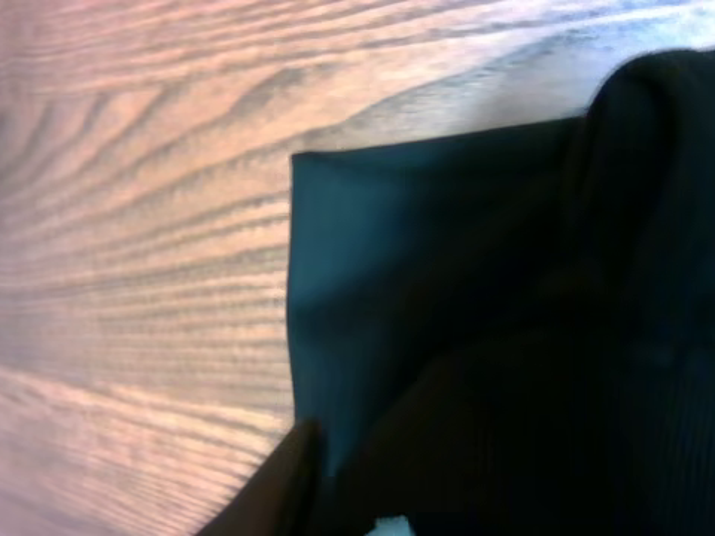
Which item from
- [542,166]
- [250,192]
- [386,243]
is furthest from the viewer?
[250,192]

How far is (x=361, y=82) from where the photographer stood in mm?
142

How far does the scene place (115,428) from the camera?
0.702 ft

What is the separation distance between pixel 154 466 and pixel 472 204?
175mm

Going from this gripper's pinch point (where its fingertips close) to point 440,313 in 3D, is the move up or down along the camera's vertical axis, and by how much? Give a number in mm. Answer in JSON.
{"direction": "up", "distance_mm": 22}

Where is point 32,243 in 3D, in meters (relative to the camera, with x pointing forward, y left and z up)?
(0.215, 0.144, 0.011)

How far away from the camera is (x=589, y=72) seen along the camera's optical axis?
0.119 metres

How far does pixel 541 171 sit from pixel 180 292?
0.134m

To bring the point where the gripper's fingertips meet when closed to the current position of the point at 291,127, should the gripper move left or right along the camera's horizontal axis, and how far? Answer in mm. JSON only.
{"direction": "left", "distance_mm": 22}

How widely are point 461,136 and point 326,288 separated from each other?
0.062 m

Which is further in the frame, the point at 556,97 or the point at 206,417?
the point at 206,417

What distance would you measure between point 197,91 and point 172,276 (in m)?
0.068

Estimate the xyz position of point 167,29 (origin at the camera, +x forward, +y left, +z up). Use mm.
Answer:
(167, 66, 83)

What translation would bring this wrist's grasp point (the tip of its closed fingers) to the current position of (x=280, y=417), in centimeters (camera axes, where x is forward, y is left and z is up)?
(8.1, 2.9, -2.0)

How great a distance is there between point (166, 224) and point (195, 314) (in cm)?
3.6

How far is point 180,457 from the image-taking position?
0.658ft

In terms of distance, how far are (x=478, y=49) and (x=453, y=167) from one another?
3.2 cm

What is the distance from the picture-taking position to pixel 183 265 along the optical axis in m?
0.182

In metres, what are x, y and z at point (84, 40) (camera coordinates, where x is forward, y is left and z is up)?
(0.183, 0.103, 0.086)

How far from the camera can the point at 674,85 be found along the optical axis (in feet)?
0.319

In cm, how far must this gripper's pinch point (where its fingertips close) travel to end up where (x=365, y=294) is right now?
6.0

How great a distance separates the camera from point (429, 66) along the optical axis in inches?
5.26

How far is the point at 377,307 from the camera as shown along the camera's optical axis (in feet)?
0.480

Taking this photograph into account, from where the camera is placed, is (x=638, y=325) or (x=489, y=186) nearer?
(x=638, y=325)

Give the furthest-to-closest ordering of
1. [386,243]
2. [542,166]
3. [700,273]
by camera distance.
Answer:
1. [386,243]
2. [542,166]
3. [700,273]

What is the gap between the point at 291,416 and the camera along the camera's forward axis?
0.174 m

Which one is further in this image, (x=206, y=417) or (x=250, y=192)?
(x=206, y=417)
